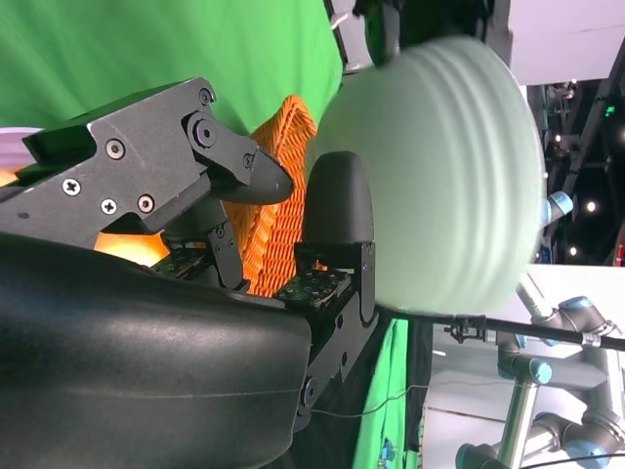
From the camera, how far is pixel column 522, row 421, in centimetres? The depth is 120.8 cm.
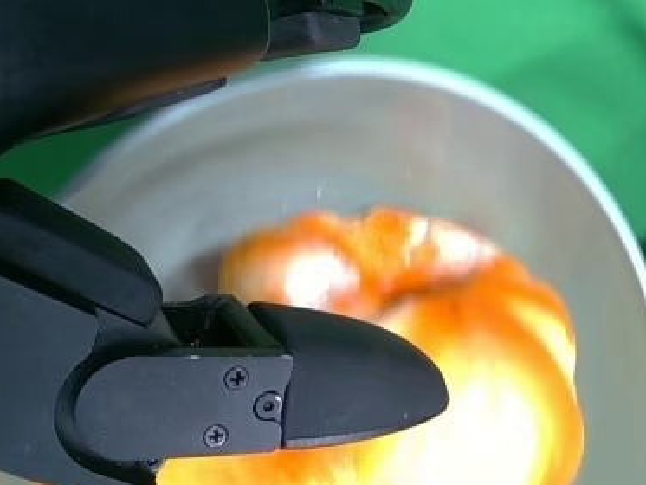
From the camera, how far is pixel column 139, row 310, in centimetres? The depth is 10.3 cm.
